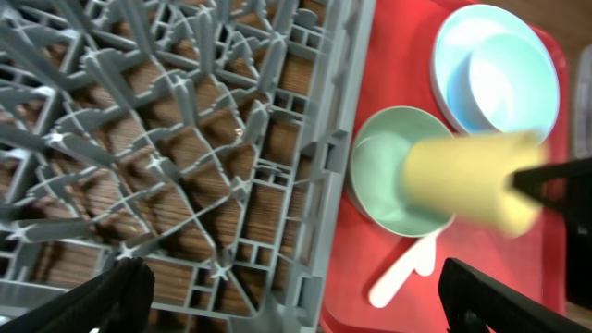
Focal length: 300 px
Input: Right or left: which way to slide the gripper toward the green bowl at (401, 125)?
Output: right
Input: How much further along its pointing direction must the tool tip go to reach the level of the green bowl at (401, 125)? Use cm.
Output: 22.1 centimetres
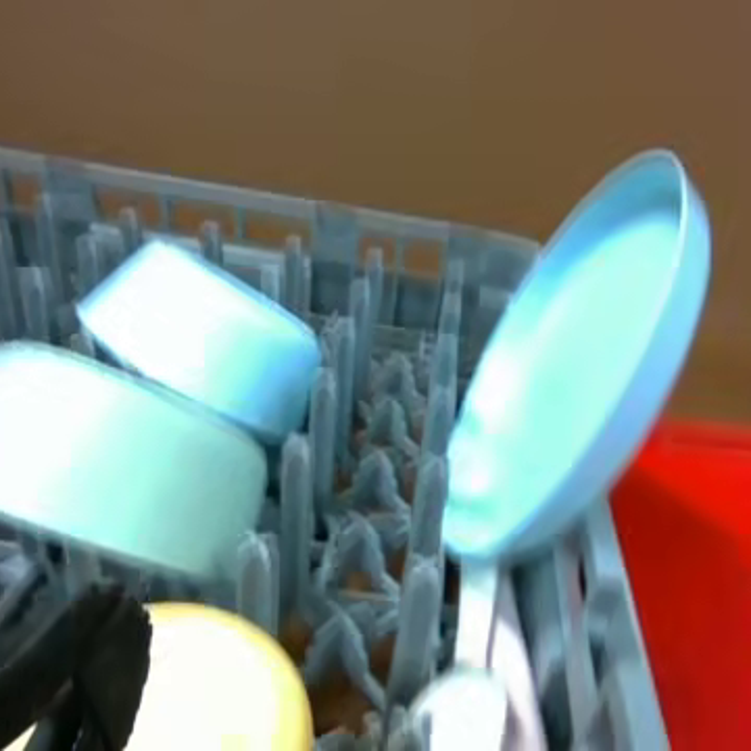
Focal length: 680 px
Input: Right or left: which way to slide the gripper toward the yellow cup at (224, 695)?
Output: left
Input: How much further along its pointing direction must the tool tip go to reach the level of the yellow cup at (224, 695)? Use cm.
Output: 1.6 centimetres
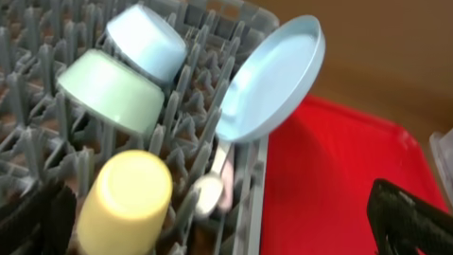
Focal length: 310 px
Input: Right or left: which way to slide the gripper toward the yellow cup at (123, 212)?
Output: left
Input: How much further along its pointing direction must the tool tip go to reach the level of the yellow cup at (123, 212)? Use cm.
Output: 8.2 centimetres
